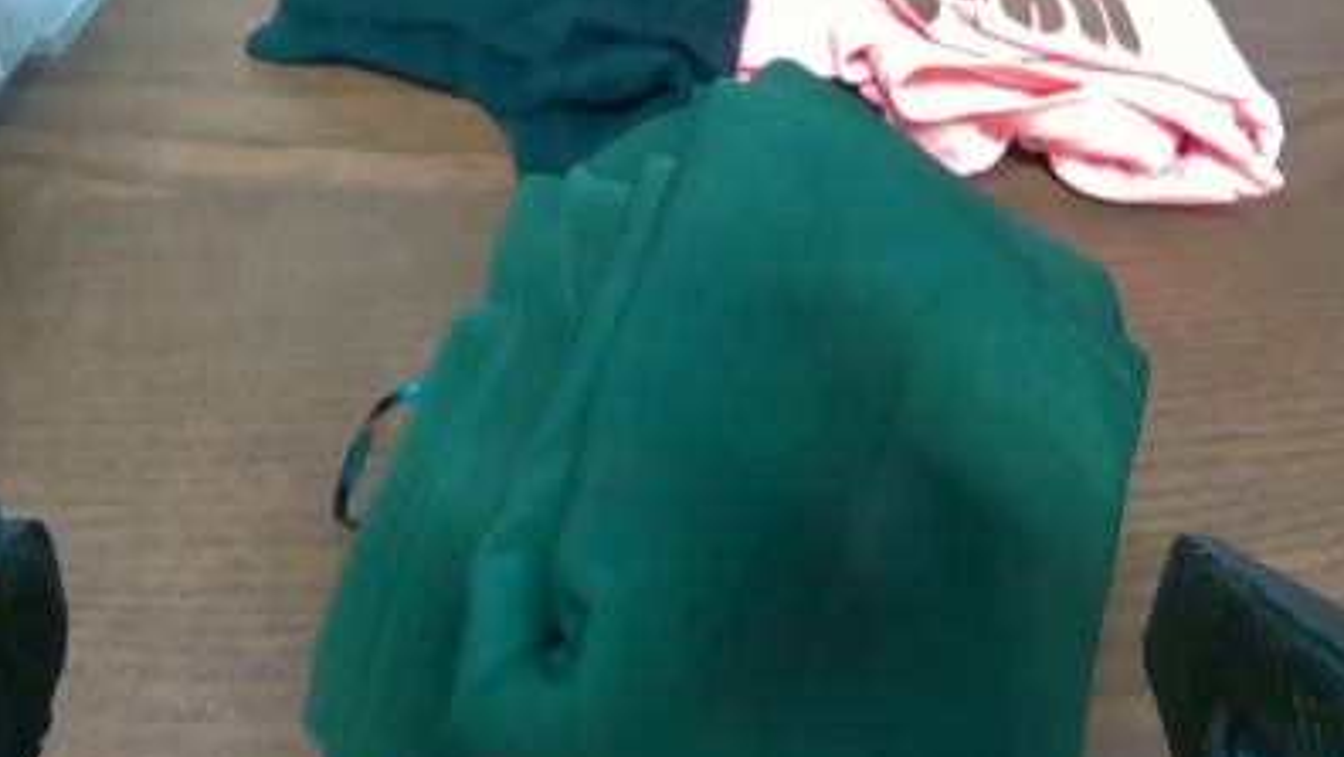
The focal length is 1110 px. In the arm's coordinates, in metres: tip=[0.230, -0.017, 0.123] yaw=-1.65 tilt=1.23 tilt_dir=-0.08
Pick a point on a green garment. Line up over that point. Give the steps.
Green garment: pixel (717, 609)
Spot straight below the gripper: below the picture
Gap right in the picture ≈ 0.017 m
Gap up in the picture ≈ 0.036 m
Picture right, in the arm's axes = (cos(yaw), sin(yaw)) = (cos(-1.65), sin(-1.65)) = (-0.079, -0.997)
Picture up, in the arm's axes = (-sin(yaw), cos(yaw)) = (0.997, -0.079)
Move = gap right × picture right + gap up × picture up = 0.017 × (-0.079, -0.997) + 0.036 × (0.997, -0.079) = (0.035, -0.020) m
Goal = tip + move = (0.230, -0.017) + (0.035, -0.020) = (0.265, -0.037) m
Distance to move = √(0.035² + (-0.020)²) = 0.040 m
Already lined up (within 0.02 m)? 0.040 ≥ 0.02, so no
